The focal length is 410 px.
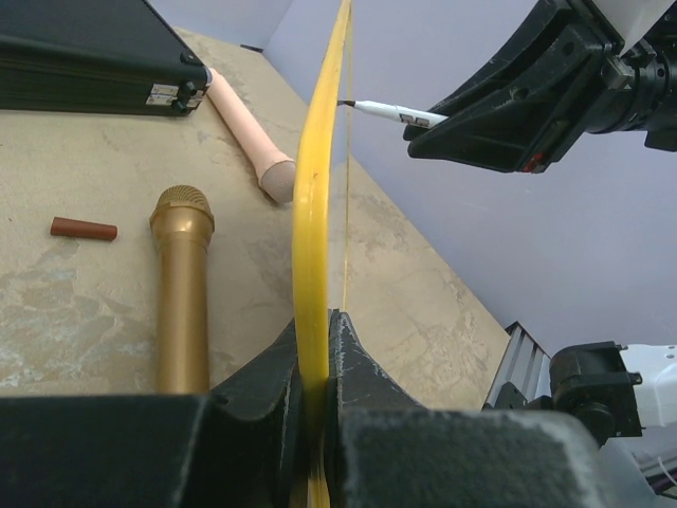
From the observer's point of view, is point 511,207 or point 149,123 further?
point 511,207

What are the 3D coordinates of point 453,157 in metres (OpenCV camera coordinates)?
(0.078, -0.072, 0.297)

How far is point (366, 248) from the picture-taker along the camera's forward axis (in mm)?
562

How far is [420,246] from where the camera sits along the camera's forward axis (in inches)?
27.22

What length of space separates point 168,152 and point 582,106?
1.217 feet

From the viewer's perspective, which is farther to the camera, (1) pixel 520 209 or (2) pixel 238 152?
(1) pixel 520 209

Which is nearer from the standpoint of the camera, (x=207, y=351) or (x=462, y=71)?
(x=207, y=351)

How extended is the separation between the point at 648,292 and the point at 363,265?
17.38 inches

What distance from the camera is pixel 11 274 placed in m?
0.25

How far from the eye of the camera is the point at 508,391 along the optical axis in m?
0.54

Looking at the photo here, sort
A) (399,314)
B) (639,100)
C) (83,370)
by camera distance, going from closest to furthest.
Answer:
1. (83,370)
2. (639,100)
3. (399,314)

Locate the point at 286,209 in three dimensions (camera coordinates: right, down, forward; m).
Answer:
(-0.071, -0.058, 0.496)

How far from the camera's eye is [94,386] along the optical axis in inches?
9.43

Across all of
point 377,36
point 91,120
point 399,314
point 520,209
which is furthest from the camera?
point 377,36

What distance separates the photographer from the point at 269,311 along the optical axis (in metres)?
0.37

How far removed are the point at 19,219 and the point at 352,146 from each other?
60.1 centimetres

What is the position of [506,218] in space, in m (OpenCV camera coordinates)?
(0.269, -0.065, 0.688)

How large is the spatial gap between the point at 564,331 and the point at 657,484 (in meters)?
0.25

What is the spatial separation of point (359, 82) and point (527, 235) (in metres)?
0.41

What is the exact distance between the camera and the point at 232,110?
518mm

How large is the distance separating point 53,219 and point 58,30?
17.4 centimetres

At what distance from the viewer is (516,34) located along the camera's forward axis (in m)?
0.27

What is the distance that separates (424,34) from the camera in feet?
2.28
